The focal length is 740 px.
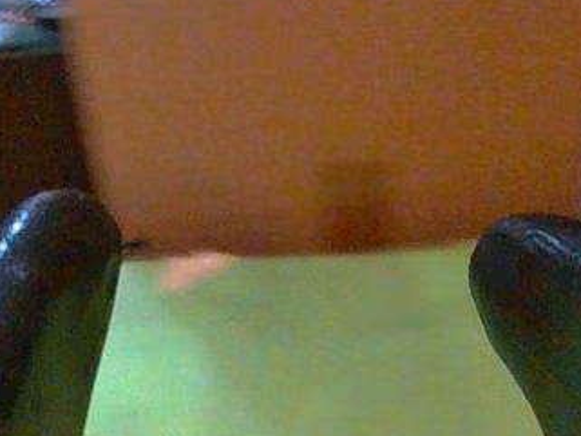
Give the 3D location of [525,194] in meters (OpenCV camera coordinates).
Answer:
(0.150, -0.016, 0.484)

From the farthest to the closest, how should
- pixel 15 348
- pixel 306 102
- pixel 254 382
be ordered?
pixel 306 102 > pixel 254 382 > pixel 15 348

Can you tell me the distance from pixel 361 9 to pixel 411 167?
108mm

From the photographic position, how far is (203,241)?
0.485 m

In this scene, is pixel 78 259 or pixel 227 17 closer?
pixel 78 259

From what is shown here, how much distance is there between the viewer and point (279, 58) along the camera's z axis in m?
0.421

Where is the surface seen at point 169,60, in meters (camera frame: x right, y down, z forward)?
(-0.071, -0.091, 0.417)

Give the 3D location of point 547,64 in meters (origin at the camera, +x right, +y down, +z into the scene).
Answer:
(0.150, -0.091, 0.437)

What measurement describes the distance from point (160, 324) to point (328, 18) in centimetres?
19.5

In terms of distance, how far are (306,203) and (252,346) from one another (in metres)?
0.117

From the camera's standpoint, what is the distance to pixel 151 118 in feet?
1.429

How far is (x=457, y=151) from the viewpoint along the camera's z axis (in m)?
0.463

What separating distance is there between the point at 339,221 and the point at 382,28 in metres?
0.130

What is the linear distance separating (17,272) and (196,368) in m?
0.312

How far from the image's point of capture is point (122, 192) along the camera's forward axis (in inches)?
18.21

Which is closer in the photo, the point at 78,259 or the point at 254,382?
the point at 78,259

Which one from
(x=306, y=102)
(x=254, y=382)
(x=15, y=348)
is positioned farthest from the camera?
(x=306, y=102)

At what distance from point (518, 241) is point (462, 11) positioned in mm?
348

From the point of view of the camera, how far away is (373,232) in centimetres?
48.9

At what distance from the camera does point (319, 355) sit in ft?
1.262

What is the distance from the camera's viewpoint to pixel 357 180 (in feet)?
1.534

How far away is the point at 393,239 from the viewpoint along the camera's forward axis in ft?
1.617
